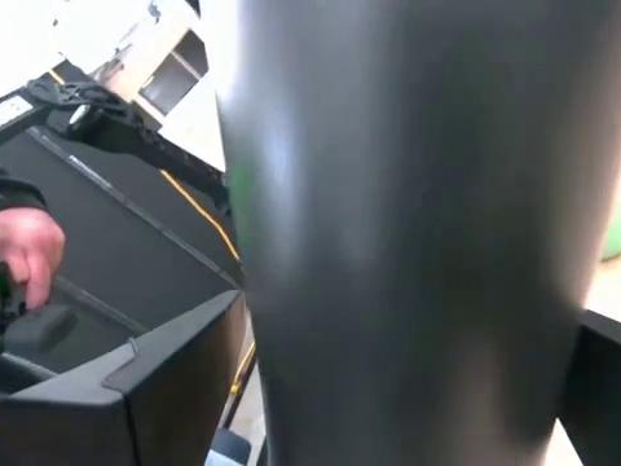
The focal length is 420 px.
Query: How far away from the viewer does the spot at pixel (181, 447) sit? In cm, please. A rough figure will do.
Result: approximately 8 cm
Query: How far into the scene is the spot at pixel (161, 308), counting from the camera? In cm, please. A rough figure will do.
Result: approximately 229 cm
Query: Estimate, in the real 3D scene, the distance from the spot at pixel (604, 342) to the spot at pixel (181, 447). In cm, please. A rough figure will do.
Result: approximately 8 cm
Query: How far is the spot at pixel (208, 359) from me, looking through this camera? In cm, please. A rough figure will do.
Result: approximately 9 cm
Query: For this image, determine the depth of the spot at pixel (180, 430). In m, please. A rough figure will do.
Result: approximately 0.08 m
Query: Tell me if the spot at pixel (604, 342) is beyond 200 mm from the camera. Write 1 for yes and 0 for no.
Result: 0
